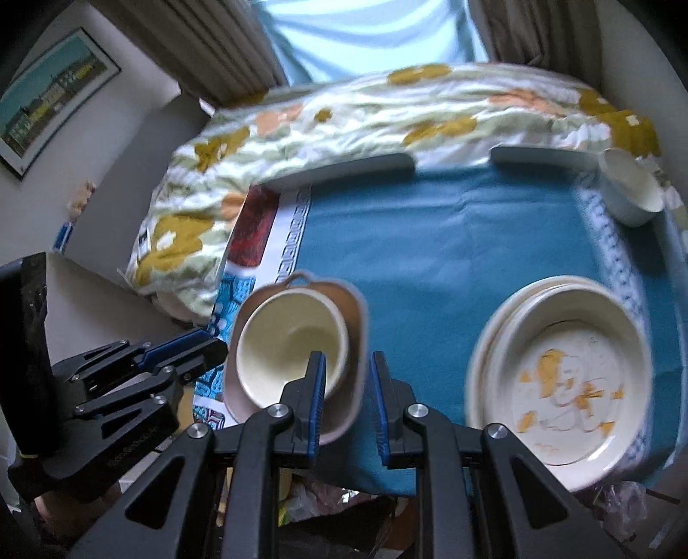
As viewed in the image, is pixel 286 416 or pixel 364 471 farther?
pixel 364 471

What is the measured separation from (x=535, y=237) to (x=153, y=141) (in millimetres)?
1438

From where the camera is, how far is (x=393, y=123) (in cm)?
68.4

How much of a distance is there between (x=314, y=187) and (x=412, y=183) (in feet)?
0.509

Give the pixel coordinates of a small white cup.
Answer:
[632,189]

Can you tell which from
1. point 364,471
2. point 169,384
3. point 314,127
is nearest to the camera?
point 169,384

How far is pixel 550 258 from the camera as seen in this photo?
0.220 metres

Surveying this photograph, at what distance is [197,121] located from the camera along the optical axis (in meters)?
1.052

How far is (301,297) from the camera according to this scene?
0.743 feet

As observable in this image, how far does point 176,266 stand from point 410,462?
76.2 centimetres

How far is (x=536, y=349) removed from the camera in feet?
0.587

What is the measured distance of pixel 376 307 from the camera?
27.6 cm

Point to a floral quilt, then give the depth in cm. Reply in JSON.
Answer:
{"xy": [344, 112], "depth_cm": 77.2}

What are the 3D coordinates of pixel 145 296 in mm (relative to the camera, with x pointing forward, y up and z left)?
(764, -10, 728)

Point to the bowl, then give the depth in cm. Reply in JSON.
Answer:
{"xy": [288, 344], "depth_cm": 24.1}

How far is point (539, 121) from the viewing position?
443 mm

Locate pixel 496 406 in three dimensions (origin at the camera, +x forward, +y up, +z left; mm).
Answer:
(162, -86, -114)

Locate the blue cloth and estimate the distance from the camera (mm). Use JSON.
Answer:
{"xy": [430, 240], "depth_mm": 284}

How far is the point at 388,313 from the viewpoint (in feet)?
0.878

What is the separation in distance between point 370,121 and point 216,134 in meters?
0.772

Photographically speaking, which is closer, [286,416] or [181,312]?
[286,416]
